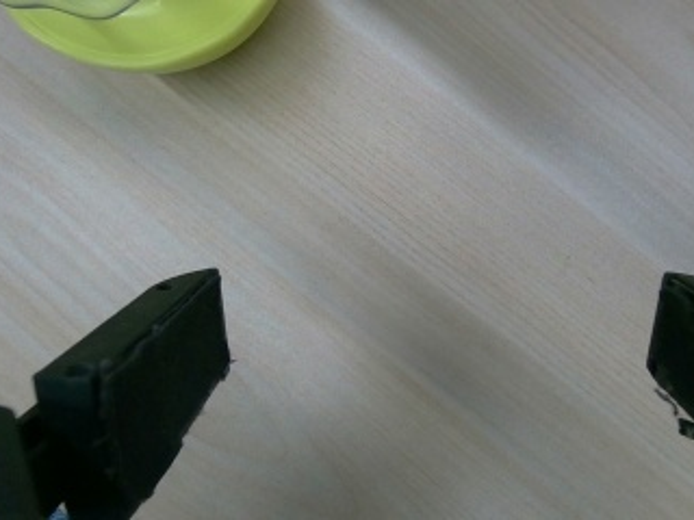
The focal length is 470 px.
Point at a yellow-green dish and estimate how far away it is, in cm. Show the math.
Location: (168, 35)
Opposite edges: (31, 36), (248, 36)
Size in pixels = 248 - 31 = 217 px
Actual size: about 6.5 cm
Distance from the camera = focal length * actual size / size in pixels = 470 * 6.5 / 217 = 14.1 cm
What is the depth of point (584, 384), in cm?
15.6
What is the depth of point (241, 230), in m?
0.158
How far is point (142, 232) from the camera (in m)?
0.159
